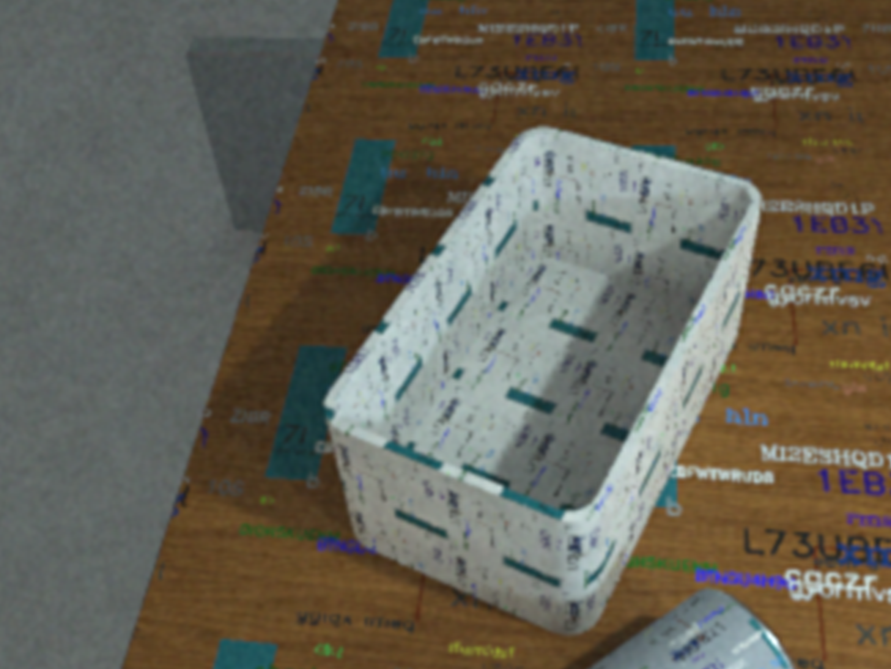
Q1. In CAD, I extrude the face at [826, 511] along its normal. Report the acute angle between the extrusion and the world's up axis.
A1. ~0°

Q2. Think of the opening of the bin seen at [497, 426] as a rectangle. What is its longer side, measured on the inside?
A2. ~22.6 cm

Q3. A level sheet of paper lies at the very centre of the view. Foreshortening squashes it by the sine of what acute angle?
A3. ~49°

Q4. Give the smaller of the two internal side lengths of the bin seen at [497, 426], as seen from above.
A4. ~13.2 cm

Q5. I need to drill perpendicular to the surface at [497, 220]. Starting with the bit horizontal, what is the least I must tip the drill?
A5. ~0°

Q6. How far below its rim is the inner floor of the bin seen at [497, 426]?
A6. ~10.0 cm

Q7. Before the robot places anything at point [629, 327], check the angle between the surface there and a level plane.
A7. ~0°

